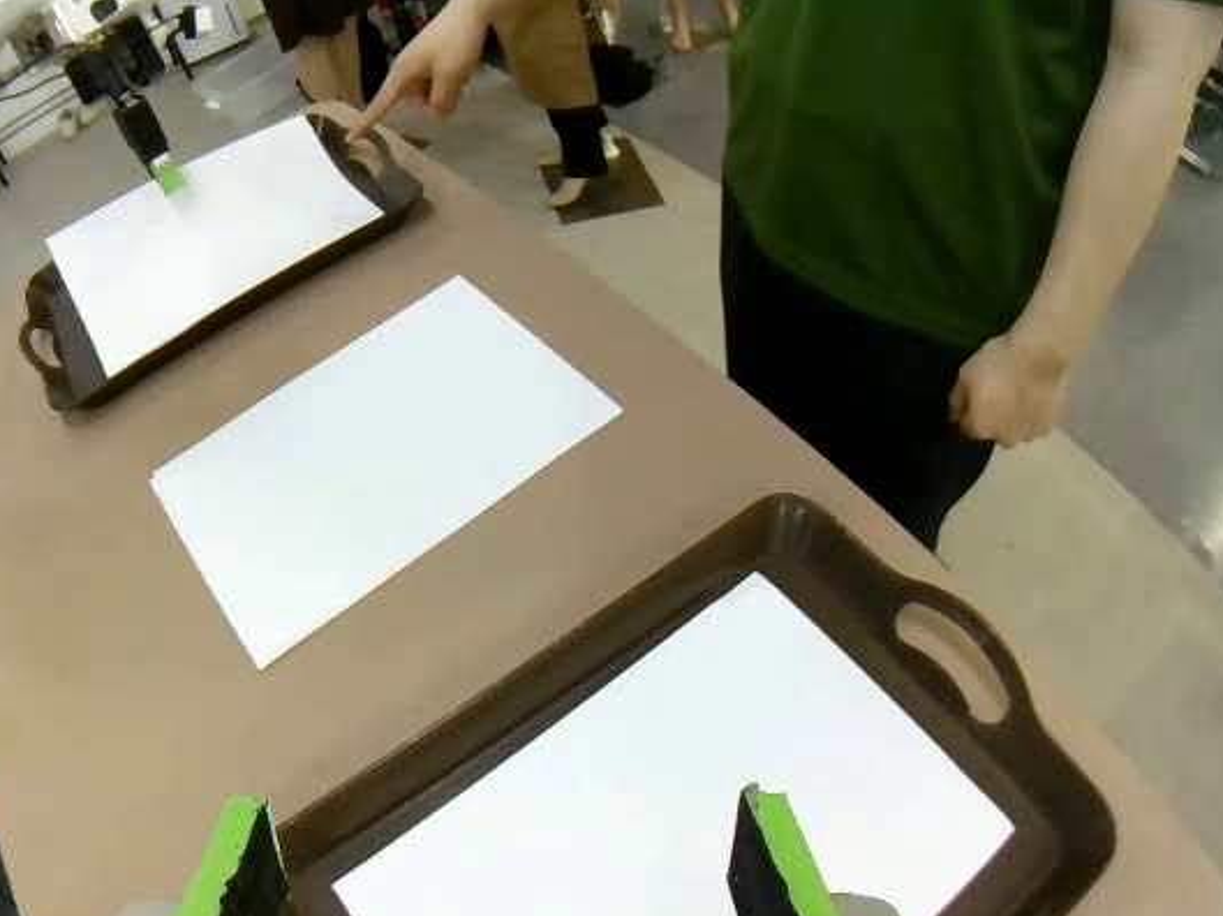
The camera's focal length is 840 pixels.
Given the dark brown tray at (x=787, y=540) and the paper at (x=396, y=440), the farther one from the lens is the paper.
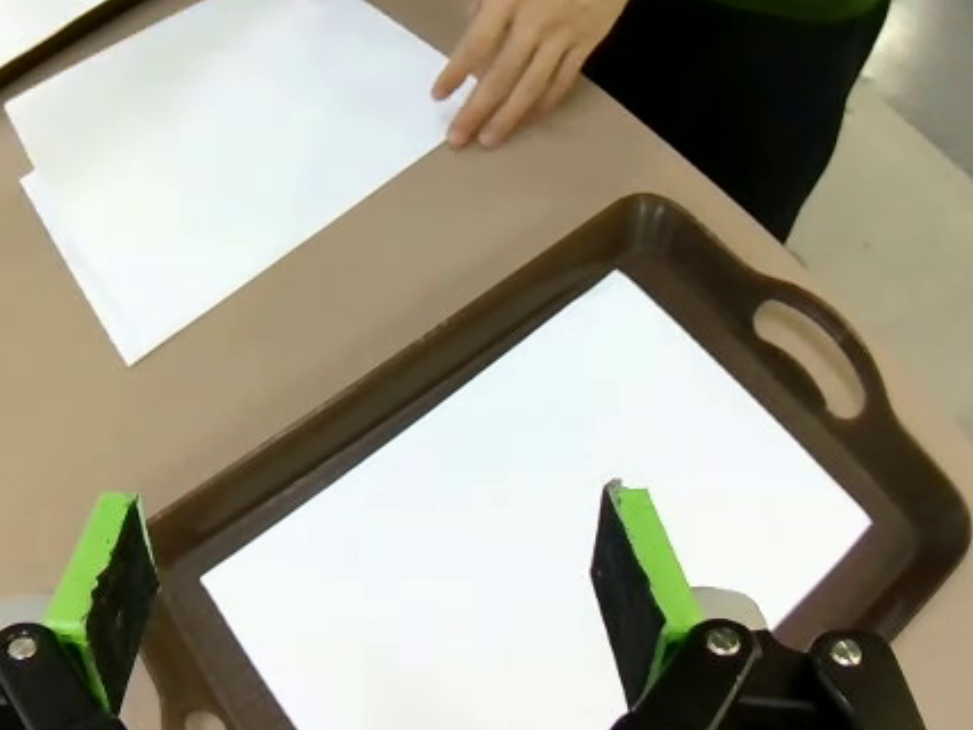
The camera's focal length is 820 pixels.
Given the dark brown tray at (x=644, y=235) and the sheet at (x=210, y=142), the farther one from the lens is the sheet.
